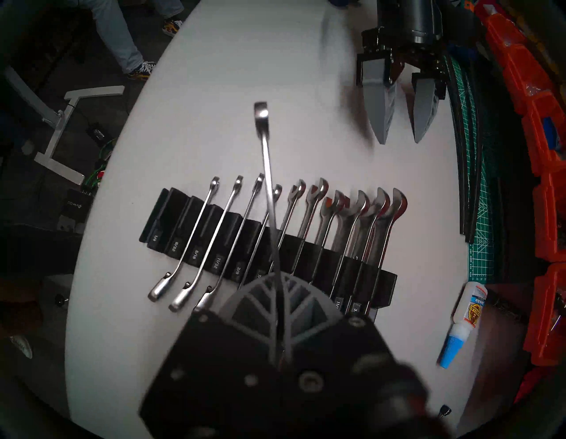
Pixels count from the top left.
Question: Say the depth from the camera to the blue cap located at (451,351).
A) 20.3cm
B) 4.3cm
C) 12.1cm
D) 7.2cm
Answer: A

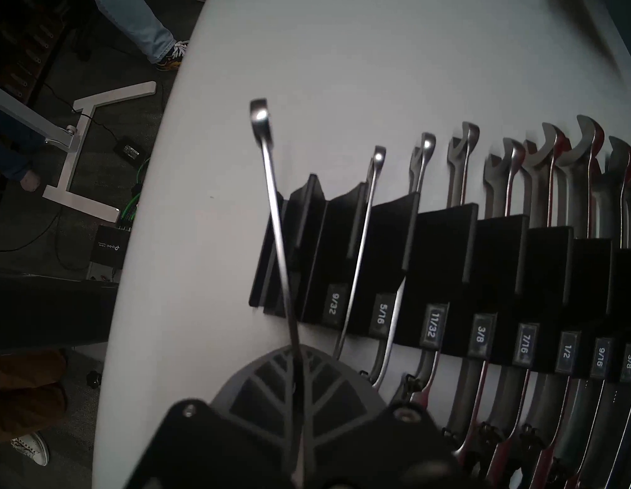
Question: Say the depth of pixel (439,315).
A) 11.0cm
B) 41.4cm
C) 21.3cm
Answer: A

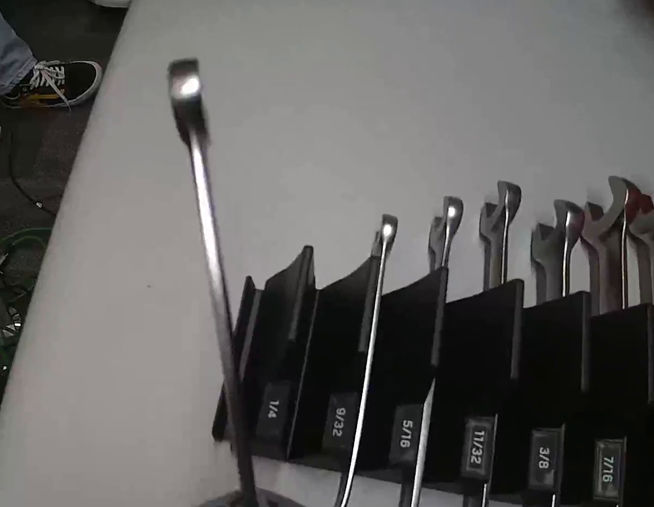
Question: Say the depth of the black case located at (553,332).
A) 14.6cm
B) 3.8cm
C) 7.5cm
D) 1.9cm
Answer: A

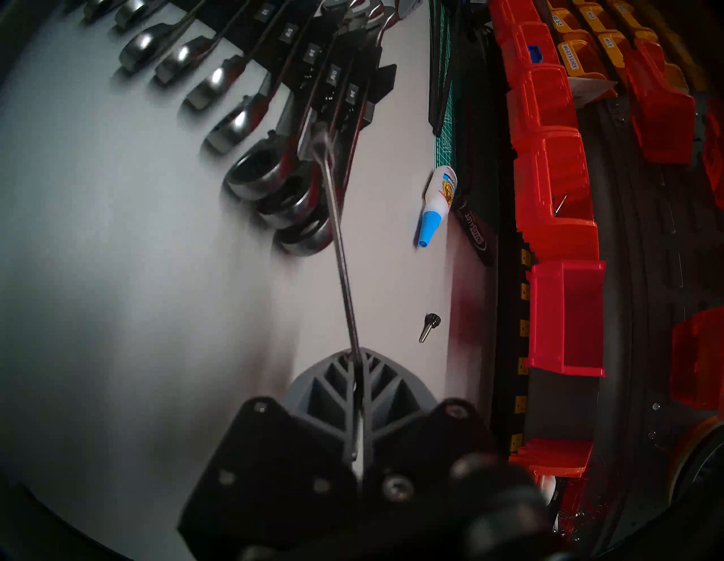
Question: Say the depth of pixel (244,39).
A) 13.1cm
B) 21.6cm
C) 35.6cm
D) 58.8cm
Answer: A

